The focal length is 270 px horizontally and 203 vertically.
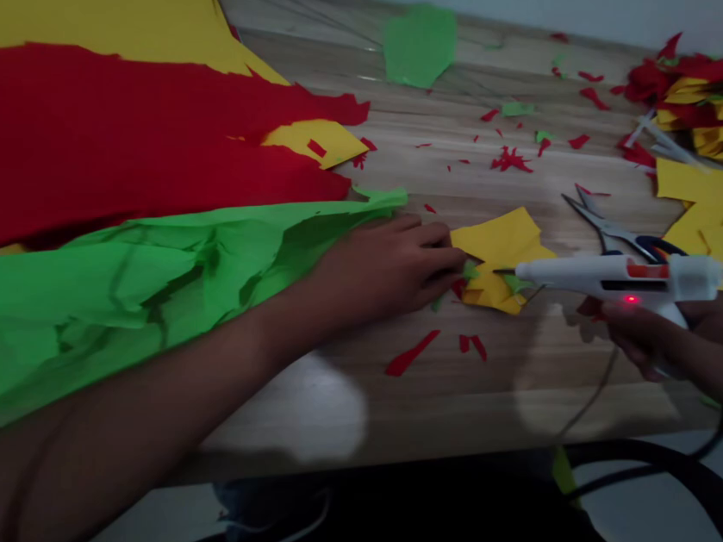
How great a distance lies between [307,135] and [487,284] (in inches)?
9.14

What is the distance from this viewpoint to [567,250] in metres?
0.234

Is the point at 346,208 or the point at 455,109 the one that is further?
the point at 455,109

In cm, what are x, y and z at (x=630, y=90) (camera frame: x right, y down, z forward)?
(33.0, -29.7, 26.7)

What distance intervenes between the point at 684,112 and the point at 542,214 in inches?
9.89

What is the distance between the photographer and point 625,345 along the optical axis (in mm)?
148

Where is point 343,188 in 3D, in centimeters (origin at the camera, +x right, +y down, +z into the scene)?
(-1.4, -9.6, 23.9)

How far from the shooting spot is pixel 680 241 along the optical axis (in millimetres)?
229

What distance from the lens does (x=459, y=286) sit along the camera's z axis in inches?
8.79

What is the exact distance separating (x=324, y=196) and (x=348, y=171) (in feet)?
0.137

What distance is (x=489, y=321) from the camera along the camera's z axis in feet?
0.721

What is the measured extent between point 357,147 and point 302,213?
12.1 centimetres

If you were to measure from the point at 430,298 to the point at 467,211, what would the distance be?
123 millimetres

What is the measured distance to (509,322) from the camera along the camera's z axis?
220 mm

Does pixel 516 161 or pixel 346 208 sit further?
pixel 516 161

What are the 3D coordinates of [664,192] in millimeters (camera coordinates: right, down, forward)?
(333, -115, 238)

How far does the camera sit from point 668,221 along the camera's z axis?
0.236 m

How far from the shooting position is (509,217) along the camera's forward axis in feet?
0.743

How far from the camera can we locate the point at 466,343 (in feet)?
0.706

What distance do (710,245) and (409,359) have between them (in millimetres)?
360
